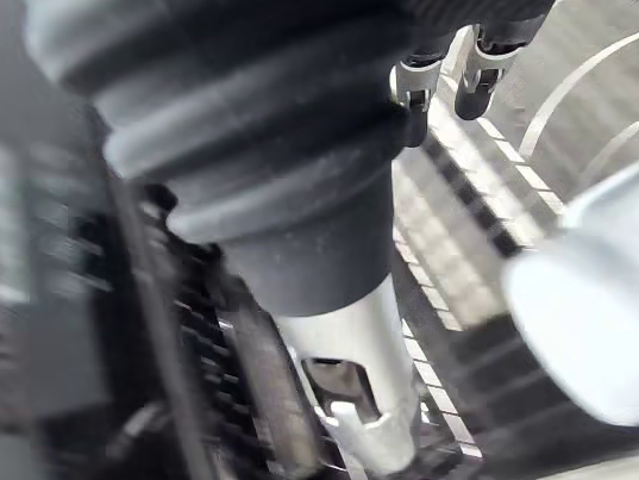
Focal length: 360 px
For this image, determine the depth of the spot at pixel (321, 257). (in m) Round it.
0.06 metres

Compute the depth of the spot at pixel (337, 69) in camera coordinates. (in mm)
51 millimetres

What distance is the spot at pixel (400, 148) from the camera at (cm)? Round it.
6 centimetres

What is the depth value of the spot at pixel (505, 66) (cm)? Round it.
14 centimetres

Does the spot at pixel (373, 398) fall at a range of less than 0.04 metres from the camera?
no

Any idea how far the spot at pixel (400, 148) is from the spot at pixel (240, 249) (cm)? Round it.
3 centimetres

